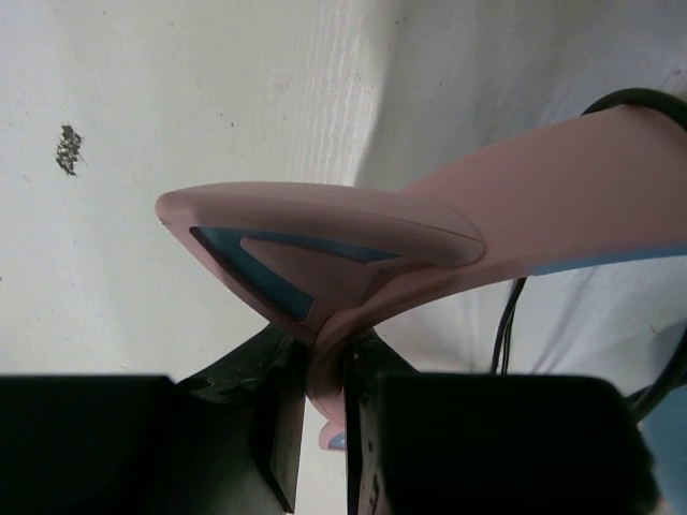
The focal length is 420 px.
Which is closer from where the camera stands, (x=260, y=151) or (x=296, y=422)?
(x=296, y=422)

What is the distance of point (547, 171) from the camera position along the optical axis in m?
0.071

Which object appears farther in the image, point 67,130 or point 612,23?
point 67,130

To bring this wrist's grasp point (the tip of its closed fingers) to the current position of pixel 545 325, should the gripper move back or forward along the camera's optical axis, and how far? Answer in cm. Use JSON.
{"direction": "forward", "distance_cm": 3.4}

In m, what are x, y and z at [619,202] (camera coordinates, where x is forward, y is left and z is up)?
(0.064, -0.042, 0.009)

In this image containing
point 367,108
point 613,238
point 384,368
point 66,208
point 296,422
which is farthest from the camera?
point 66,208

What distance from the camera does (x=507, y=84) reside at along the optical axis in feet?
0.439

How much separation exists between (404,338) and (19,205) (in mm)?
231

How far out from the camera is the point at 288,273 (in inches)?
3.11

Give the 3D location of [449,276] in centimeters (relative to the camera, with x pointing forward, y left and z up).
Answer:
(7.4, -1.9, -0.3)

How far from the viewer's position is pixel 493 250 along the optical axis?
7.0 centimetres

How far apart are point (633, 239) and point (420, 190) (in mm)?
36

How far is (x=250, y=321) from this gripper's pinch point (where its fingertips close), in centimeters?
10.3

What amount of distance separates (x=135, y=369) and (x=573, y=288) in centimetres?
29.4

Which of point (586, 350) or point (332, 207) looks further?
point (586, 350)

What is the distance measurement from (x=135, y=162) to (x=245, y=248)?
0.500 feet

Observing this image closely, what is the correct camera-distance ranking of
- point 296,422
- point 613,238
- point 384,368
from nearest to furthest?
point 613,238, point 384,368, point 296,422

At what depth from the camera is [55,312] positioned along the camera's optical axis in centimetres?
29.9

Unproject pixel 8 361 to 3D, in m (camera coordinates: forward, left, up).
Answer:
(0.371, 0.299, -0.089)

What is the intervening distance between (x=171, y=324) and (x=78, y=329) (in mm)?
92

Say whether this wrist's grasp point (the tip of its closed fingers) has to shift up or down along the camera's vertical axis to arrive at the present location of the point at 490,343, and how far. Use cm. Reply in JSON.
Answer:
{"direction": "down", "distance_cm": 2.2}

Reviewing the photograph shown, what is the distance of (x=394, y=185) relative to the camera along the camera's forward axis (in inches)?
6.52

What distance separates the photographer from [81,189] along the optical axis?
8.61 inches

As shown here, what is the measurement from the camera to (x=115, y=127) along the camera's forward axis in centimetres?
18.9

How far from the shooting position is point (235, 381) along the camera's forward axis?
0.076 meters

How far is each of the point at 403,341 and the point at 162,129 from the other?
0.150 meters

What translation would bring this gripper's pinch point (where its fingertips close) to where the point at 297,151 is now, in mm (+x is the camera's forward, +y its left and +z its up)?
(20, 12, 61)
